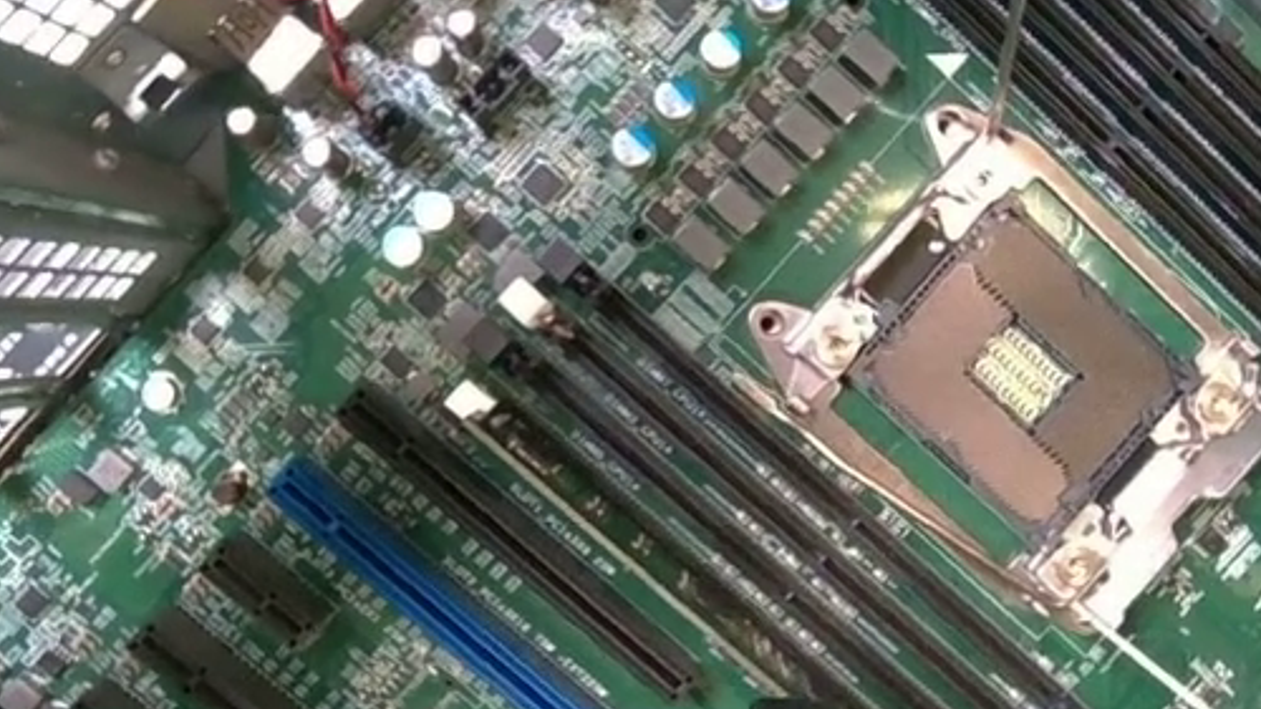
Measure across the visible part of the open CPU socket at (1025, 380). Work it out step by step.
Actual span ≈ 8.6 cm
Edge pixels: (873, 247), (1179, 514)
Apparent span = √((1179 - 873)² + (514 - 247)²) = 406 px
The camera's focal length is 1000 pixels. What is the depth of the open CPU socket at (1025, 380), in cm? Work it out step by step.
Distance from the camera = focal length × actual span / apparent span = 1000 × 8.6 / 406 = 21.2 cm
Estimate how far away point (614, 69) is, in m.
0.206
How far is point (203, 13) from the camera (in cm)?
17.8
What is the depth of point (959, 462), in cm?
21.2
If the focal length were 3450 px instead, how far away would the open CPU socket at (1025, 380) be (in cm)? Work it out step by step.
Distance from the camera = focal length × actual span / apparent span = 3450 × 8.6 / 406 = 73.1 cm
